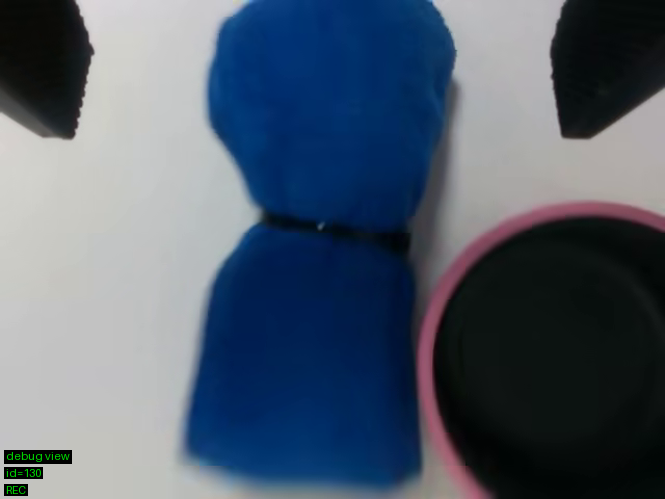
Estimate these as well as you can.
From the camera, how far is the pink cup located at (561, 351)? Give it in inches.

about 8.0 inches

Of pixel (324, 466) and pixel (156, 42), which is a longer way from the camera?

pixel (156, 42)

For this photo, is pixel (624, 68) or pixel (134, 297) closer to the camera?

pixel (624, 68)

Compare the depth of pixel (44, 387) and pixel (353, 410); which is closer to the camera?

pixel (353, 410)

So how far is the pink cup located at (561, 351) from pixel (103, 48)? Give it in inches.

about 8.2 inches

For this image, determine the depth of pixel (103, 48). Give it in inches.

about 10.1 inches

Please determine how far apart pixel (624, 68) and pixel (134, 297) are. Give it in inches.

about 7.7 inches

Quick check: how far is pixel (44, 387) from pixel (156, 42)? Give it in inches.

about 5.6 inches

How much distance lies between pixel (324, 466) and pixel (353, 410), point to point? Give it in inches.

about 0.7 inches

